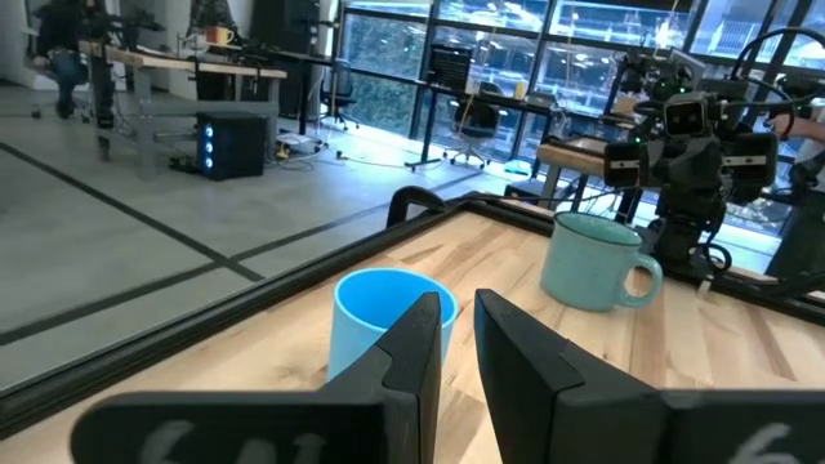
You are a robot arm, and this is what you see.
Input: To bring the camera into contact with one of the blue mug @ <594, 255> or the cup @ <219, 34>, which needs less travel?
Output: the blue mug
Input: Would the bright-blue mug @ <377, 291> need a longer hook than the blue mug @ <594, 255> to pull it in to the camera?
Output: no
Input: Suppose a depth-based mist overlay is applied to the picture. Which of the bright-blue mug @ <377, 291> or the cup @ <219, 34> would be hidden more by the mist?
Output: the cup
Input: In a horizontally flipped copy of this photo, is the bright-blue mug @ <377, 291> to the right or left of the cup @ <219, 34>?
Output: left
Input: Imagine looking back at the camera from the far side of the scene. Would the cup @ <219, 34> be on your right or left compared to the bright-blue mug @ <377, 291>?
Output: right
